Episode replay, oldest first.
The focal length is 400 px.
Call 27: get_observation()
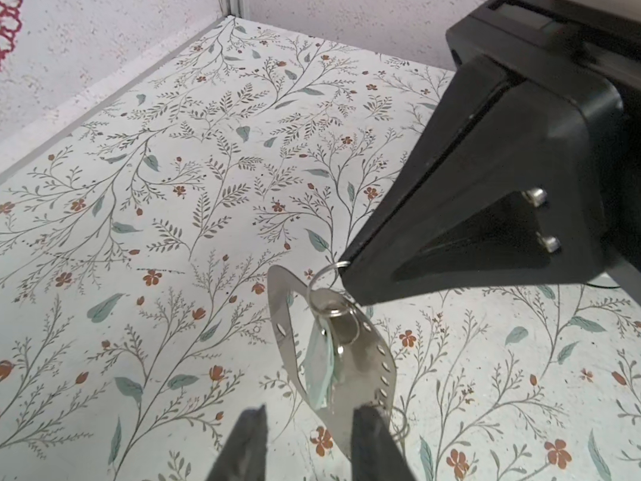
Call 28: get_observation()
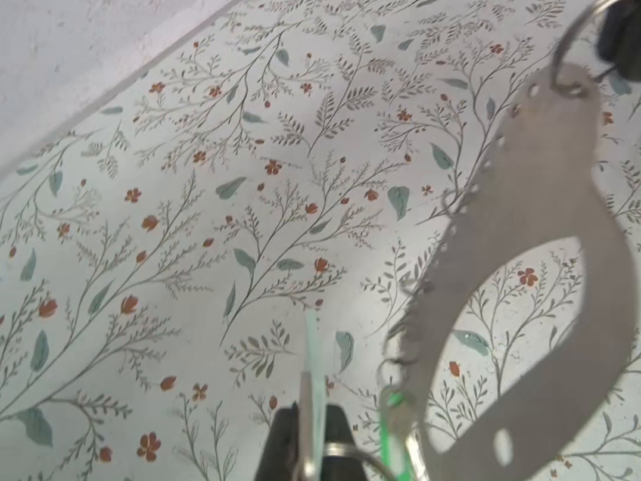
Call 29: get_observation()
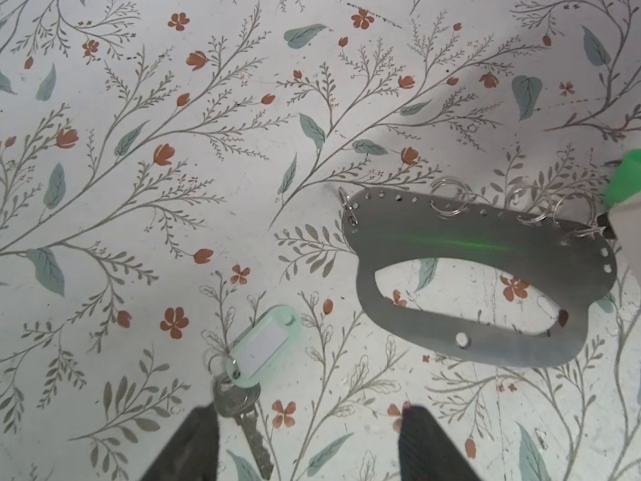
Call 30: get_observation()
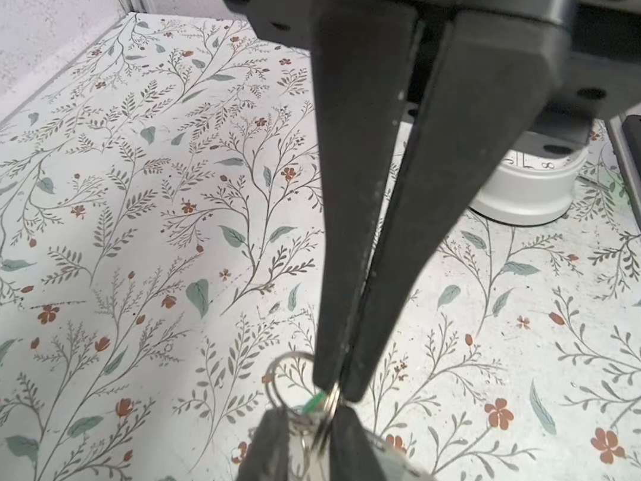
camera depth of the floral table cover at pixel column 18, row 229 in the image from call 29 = 0.258 m
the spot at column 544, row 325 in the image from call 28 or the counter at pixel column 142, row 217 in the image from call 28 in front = the spot at column 544, row 325 in the image from call 28
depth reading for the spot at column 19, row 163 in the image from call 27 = 0.457 m
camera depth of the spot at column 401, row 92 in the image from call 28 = 0.417 m
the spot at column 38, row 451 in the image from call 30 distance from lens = 0.276 m
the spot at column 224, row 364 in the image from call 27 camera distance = 0.332 m
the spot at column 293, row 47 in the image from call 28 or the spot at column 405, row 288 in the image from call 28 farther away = the spot at column 293, row 47 in the image from call 28
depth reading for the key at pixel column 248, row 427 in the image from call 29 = 0.222 m
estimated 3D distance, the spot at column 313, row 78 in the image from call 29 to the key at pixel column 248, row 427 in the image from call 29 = 0.210 m
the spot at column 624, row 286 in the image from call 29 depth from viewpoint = 0.233 m
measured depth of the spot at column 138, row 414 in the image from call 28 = 0.300 m
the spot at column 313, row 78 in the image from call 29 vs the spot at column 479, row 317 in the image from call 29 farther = the spot at column 313, row 78 in the image from call 29
